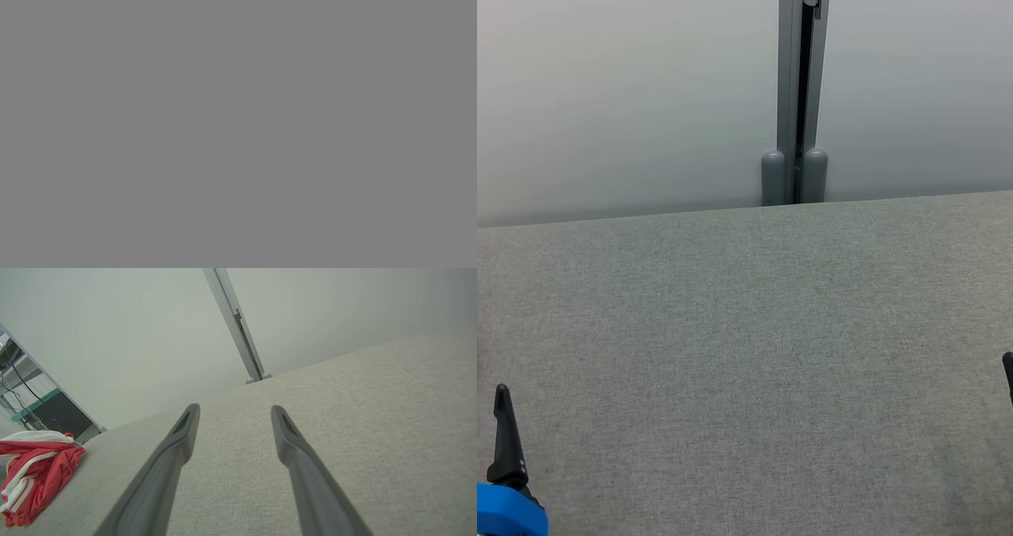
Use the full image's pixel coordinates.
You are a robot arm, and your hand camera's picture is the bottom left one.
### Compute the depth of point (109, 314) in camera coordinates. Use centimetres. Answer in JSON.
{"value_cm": 68.5}

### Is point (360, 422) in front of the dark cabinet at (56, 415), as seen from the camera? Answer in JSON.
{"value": true}

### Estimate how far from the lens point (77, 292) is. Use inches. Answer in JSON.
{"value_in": 25.6}

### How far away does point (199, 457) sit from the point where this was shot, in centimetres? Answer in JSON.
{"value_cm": 28.7}

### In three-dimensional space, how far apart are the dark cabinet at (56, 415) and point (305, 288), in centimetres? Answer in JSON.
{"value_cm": 210.3}

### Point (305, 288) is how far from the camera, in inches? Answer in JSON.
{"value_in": 21.5}

